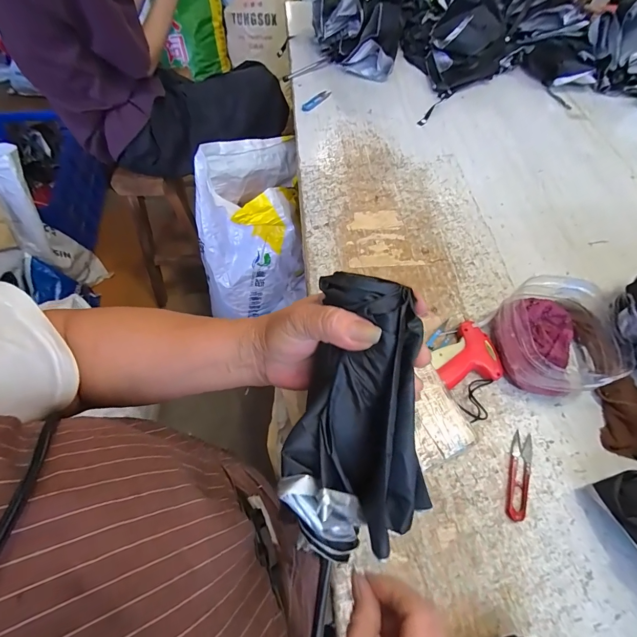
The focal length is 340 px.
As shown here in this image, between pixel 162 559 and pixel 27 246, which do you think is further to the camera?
pixel 27 246

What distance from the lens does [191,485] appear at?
22.9 cm

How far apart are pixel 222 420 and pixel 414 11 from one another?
137.7cm

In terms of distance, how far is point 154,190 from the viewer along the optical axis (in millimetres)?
998

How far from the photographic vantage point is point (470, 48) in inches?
37.25

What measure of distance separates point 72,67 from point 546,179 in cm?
107.3

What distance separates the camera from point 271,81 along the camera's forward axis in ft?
3.667

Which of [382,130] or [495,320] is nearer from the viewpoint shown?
[495,320]

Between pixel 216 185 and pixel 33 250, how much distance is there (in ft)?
2.713

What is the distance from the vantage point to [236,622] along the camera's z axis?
0.206 m

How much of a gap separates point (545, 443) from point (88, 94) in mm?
1144

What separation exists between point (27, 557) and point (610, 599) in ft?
1.882

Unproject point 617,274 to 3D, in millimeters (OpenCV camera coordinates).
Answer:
(573, -84, 653)

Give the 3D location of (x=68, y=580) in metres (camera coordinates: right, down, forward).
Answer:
(-0.111, 0.117, 0.152)

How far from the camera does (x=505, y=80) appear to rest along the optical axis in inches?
39.48

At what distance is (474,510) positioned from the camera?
43.8cm

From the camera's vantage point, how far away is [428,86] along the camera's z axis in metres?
0.964

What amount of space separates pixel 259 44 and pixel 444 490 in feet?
8.759

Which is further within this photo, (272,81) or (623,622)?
(272,81)

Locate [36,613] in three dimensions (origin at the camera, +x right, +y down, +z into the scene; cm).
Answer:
(-11.6, 12.2, 14.1)

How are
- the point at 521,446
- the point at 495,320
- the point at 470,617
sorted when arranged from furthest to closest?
the point at 495,320 > the point at 521,446 > the point at 470,617

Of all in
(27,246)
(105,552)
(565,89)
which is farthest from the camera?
(27,246)

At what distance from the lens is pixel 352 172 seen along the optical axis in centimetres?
77.3
